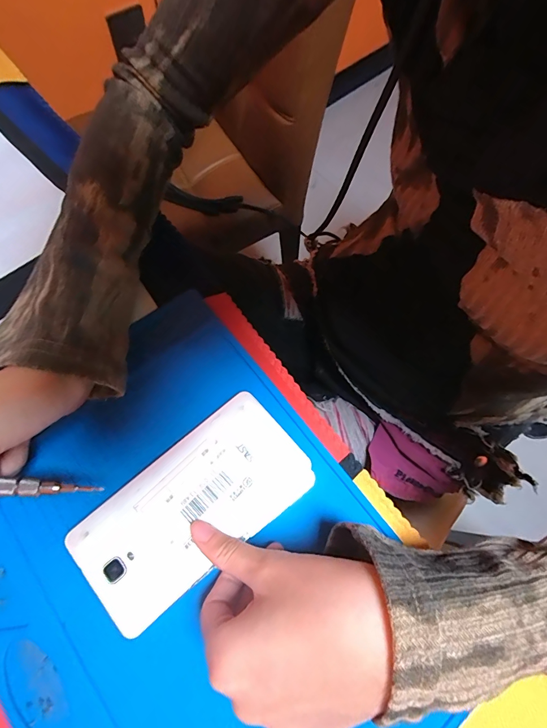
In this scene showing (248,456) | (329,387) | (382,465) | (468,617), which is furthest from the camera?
(329,387)

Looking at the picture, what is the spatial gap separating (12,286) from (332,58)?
49.8 centimetres

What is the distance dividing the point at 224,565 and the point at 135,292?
19.4cm

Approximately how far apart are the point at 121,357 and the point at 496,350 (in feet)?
0.982

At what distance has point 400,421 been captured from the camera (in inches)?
16.21

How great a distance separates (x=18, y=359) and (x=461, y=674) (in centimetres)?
25.6

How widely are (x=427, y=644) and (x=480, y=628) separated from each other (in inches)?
0.90

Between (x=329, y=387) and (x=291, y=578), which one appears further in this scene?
(x=329, y=387)

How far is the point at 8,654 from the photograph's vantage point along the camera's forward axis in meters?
0.205

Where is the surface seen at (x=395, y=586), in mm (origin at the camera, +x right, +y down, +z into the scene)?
(48, 88, 144)

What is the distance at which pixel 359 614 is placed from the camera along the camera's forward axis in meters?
0.143

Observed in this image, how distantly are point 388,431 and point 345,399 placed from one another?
0.066 metres

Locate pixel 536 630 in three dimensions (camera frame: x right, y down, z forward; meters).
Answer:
(0.105, 0.106, 0.145)

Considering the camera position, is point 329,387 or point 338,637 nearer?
point 338,637

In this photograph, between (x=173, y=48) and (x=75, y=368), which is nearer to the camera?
(x=75, y=368)

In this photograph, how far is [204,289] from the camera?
18.75 inches

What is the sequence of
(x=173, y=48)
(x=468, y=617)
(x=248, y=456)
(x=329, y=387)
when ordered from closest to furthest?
(x=468, y=617) < (x=248, y=456) < (x=173, y=48) < (x=329, y=387)

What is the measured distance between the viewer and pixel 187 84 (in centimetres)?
28.1

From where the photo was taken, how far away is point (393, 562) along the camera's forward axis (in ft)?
0.504

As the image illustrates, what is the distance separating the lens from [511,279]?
0.212 metres

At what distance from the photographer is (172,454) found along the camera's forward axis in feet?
0.776

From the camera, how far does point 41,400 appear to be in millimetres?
197

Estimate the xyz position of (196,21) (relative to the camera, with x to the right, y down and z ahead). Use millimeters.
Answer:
(-52, -234, 247)
